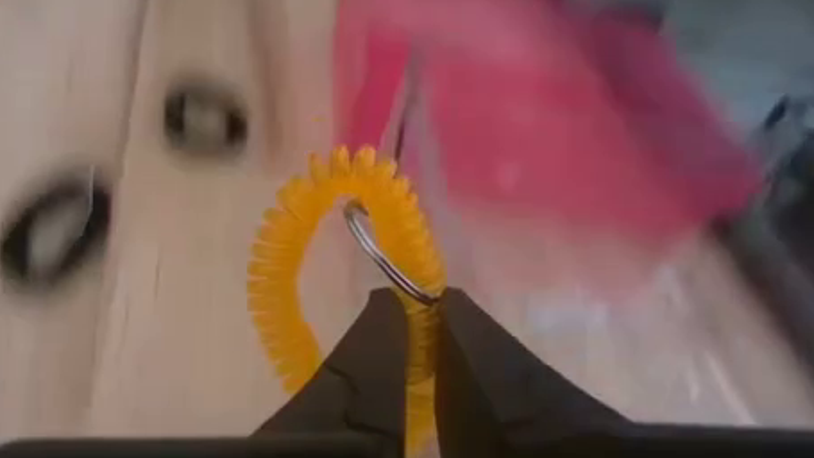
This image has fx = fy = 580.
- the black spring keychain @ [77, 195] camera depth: 0.257 m
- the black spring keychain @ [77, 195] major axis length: 0.057 m
